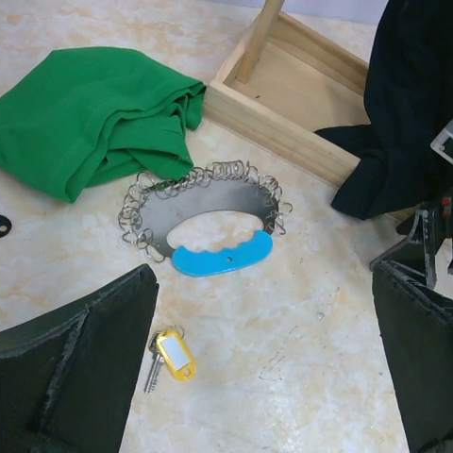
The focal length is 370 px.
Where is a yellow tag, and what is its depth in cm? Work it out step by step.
Location: (173, 348)
Endpoints: (163, 331), (189, 378)
Apparent size = √((189 - 163)² + (378 - 331)²) = 54 px
Physical size ≈ 4.8 cm
Depth = focal length · physical size / apparent size = 370 · 4.8 / 54 = 32.9 cm
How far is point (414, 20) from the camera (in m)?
0.471
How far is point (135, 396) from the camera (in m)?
0.307
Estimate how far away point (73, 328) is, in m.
0.086
